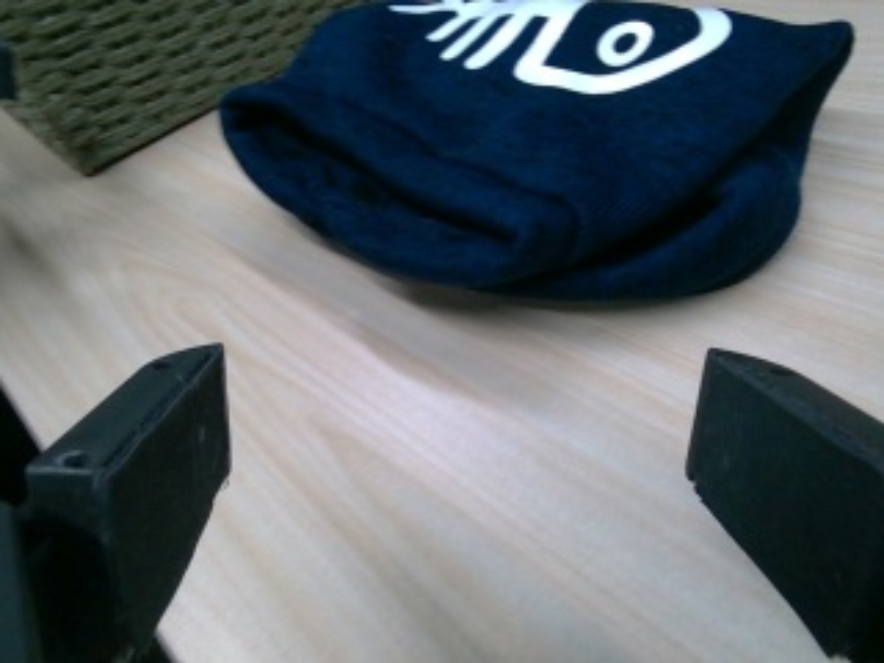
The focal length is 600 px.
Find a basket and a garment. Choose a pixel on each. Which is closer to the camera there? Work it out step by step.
Basket: at (133, 70), depth ~ 35.1 cm
Garment: at (562, 153), depth ~ 19.7 cm
Depths: 19.7 < 35.1
Answer: garment
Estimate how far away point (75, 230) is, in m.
0.318
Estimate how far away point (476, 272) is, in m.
0.183
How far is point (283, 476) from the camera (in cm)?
17.6
